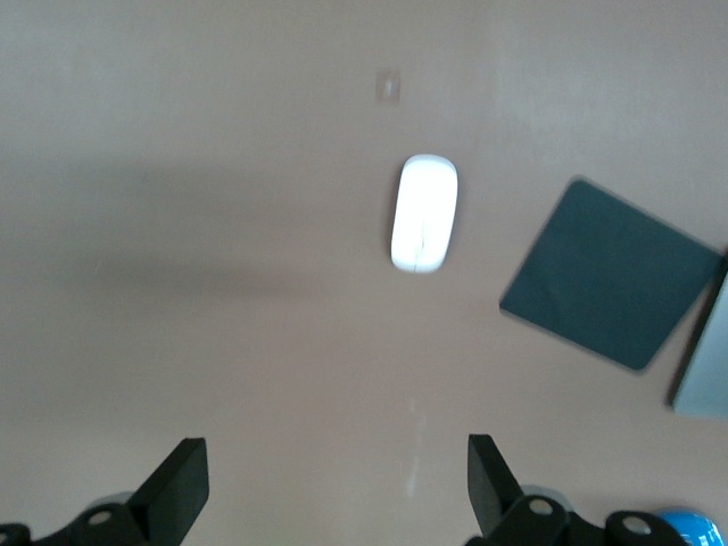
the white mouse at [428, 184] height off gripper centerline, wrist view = Up: 12.9 cm.
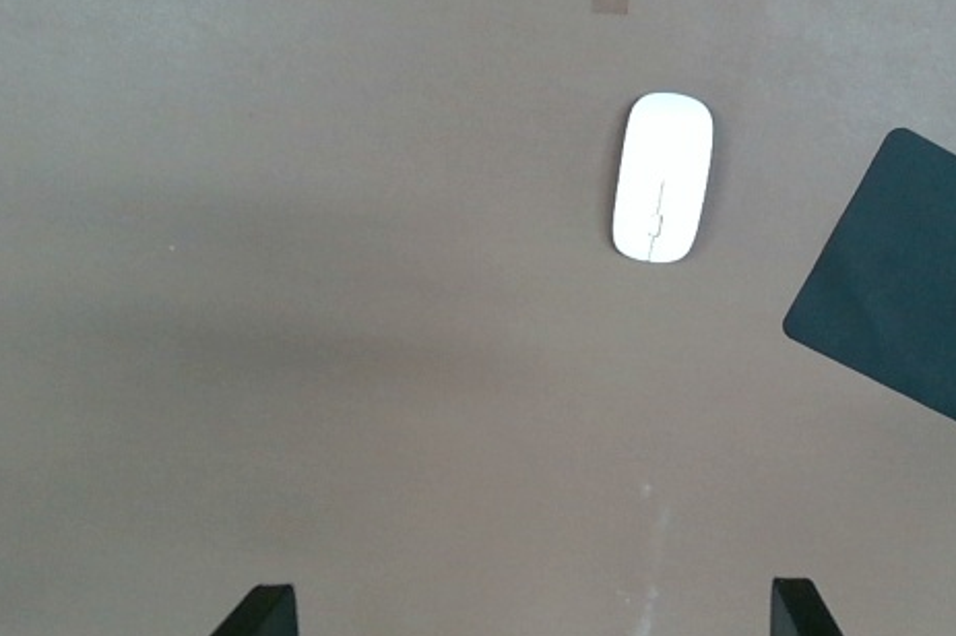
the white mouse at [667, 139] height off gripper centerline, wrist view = Up: 13.1 cm.
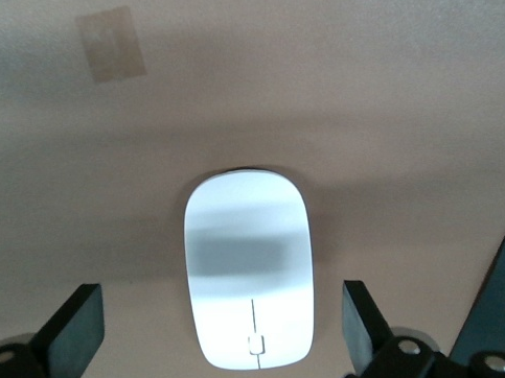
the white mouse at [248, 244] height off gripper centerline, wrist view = Up: 1.0 cm.
